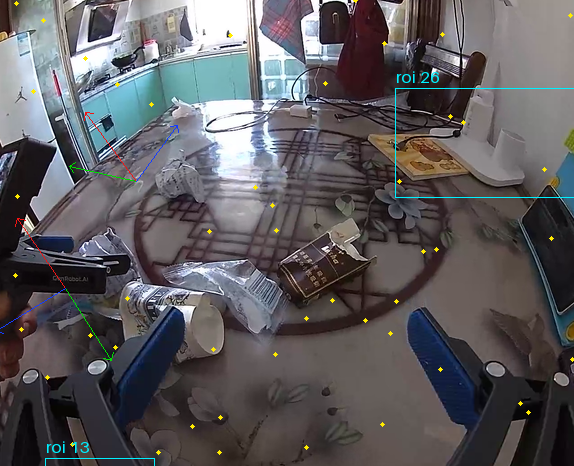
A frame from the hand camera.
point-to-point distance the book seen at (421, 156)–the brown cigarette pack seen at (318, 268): 331 millimetres
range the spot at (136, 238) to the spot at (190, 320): 195 millimetres
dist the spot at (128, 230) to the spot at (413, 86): 1042 millimetres
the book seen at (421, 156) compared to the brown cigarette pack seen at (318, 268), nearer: the brown cigarette pack
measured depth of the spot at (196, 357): 187 millimetres
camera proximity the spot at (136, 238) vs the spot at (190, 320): the spot at (190, 320)
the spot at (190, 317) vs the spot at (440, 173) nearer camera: the spot at (190, 317)
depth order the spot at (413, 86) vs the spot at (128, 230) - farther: the spot at (413, 86)
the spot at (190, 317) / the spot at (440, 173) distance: 409 millimetres
